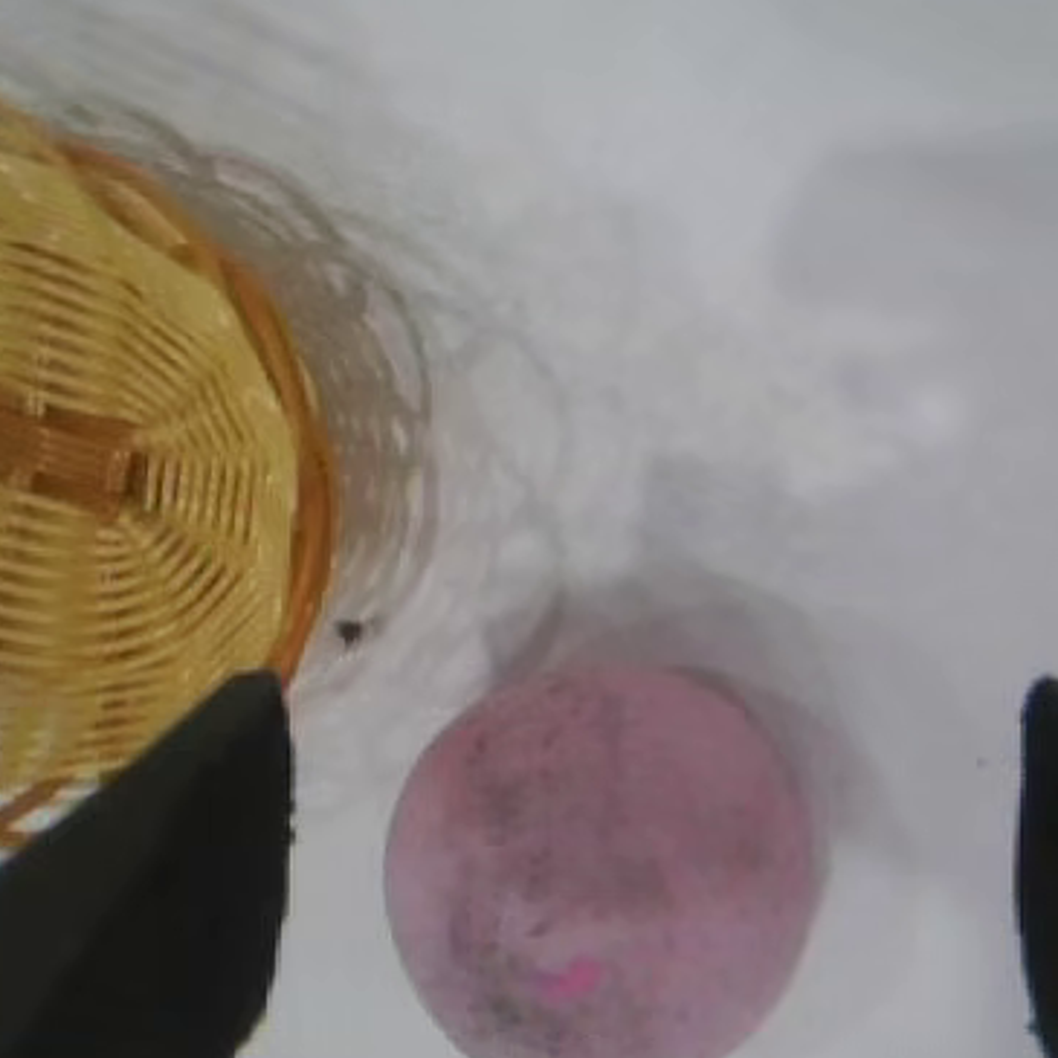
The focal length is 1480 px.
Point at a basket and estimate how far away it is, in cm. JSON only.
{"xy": [1, 462], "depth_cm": 26.3}
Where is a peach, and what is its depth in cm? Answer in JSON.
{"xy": [601, 879], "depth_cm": 19.9}
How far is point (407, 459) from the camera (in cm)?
25.3
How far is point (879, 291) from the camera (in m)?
0.233
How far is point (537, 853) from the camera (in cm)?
20.1
